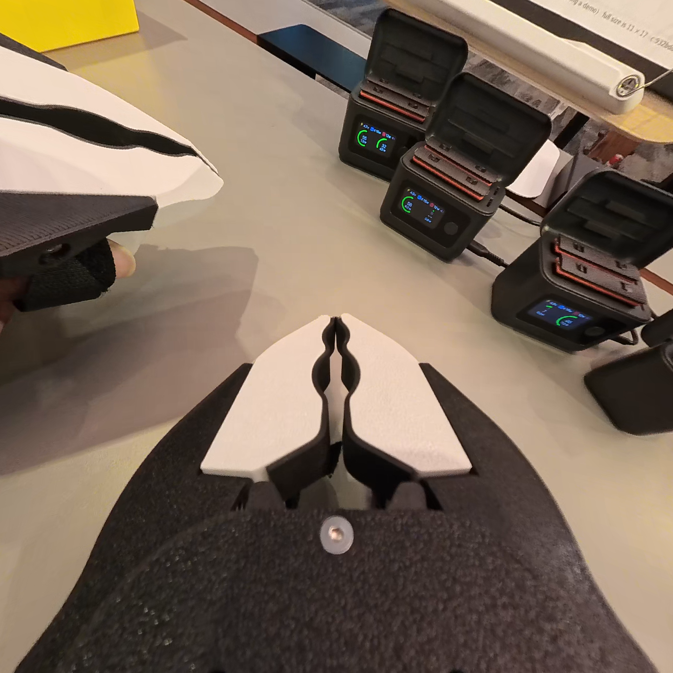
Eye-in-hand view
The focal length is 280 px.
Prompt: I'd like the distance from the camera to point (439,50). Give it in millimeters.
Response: 224 mm.

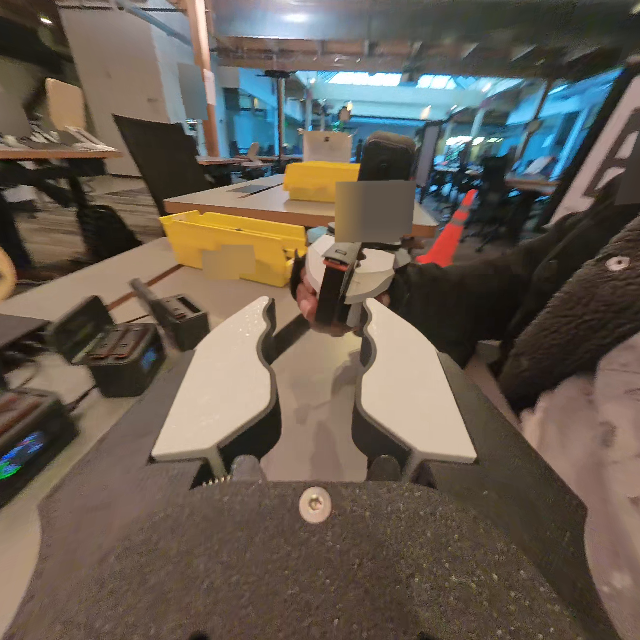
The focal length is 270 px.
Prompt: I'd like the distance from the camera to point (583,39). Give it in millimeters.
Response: 3640 mm.

